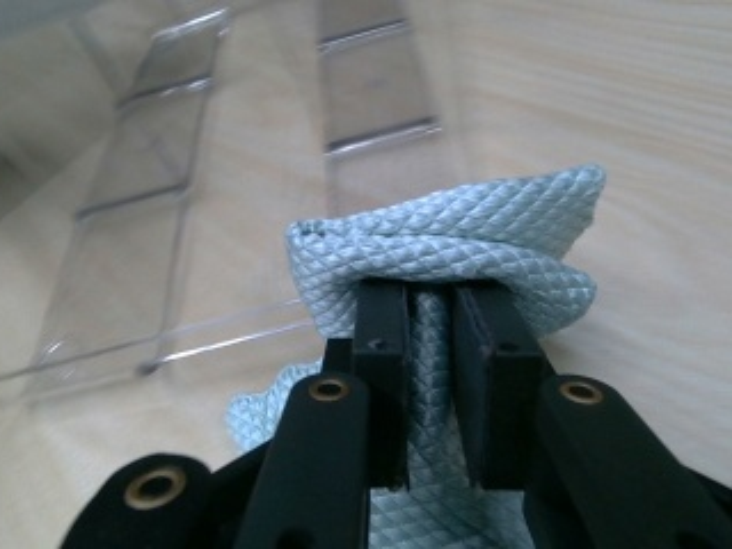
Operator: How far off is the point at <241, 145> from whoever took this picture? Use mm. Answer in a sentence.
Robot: Relative to the camera, the point at <241, 145> sits at a depth of 209 mm.
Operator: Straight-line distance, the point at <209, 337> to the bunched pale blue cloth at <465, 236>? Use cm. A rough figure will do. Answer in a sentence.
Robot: The straight-line distance between the point at <209, 337> and the bunched pale blue cloth at <465, 236> is 9 cm.
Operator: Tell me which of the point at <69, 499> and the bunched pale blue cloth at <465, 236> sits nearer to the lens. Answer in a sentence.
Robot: Between the point at <69, 499> and the bunched pale blue cloth at <465, 236>, the lens is nearest to the bunched pale blue cloth at <465, 236>.
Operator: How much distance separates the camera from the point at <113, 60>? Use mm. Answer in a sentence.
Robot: Measured from the camera, the point at <113, 60> is 299 mm away.
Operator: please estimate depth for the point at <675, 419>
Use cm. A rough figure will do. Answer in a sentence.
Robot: In this image, the depth of the point at <675, 419> is roughly 10 cm.
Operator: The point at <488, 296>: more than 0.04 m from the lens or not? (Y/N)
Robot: Y
